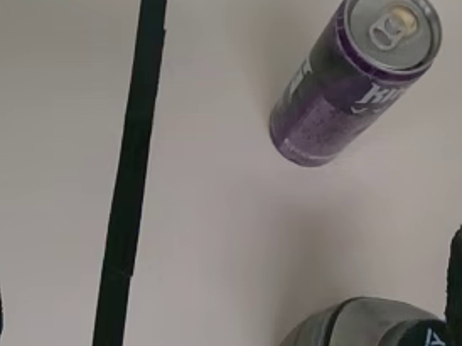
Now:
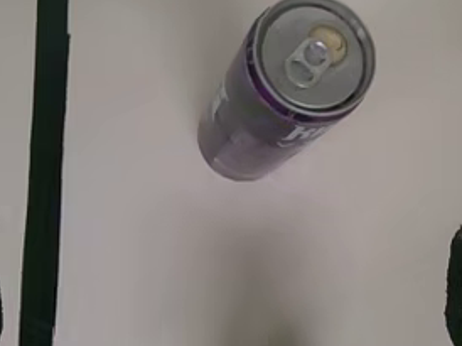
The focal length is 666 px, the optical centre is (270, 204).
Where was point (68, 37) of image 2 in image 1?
[164, 32]
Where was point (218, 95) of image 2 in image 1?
[299, 73]
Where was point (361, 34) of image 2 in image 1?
[429, 13]
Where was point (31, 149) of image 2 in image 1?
[126, 120]
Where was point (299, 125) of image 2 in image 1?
[376, 84]
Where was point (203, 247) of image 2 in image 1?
[267, 220]
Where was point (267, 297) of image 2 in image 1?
[321, 270]
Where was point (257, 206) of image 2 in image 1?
[316, 190]
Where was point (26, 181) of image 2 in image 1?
[119, 147]
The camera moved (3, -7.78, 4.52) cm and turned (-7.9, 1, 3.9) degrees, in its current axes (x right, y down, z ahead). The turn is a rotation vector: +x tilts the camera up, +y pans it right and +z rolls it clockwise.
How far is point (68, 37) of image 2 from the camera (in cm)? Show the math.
Match in image 1: (164, 32)
Lens distortion: small
With the camera's turn undone = (164, 32) rotated by (7.9, -1, -3.9) degrees = (132, -62)
Shift in y = -62 − 37 = -99 px
Pixels from centre = -62 − 204 = -266 px
Depth = (focal length × move down − pixels from centre × move ahead) / shift = (666 × (-7.78) − (-266) × 4.52) / (-99) = (-5181.48 − (-1202.32)) / (-99) = -3979.16 / (-99) = 40.2 cm
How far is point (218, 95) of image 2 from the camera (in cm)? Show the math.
Match in image 1: (299, 73)
Lens distortion: small
With the camera's turn undone = (299, 73) rotated by (7.9, -1, -3.9) degrees = (276, -27)
Shift in y = -27 − 95 = -122 px
Pixels from centre = -27 − 204 = -231 px
Depth = (focal length × move down − pixels from centre × move ahead) / shift = (666 × (-7.78) − (-231) × 4.52) / (-122) = (-5181.48 − (-1044.12)) / (-122) = -4137.36 / (-122) = 33.9 cm
